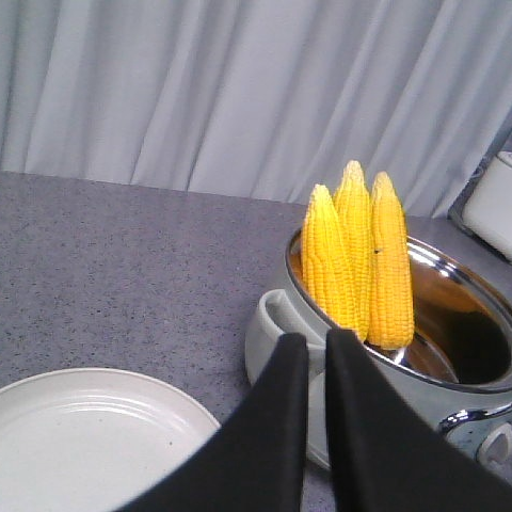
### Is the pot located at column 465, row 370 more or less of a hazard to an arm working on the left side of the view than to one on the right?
less

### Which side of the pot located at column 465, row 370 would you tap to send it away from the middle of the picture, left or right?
left

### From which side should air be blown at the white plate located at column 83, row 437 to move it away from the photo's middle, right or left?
right

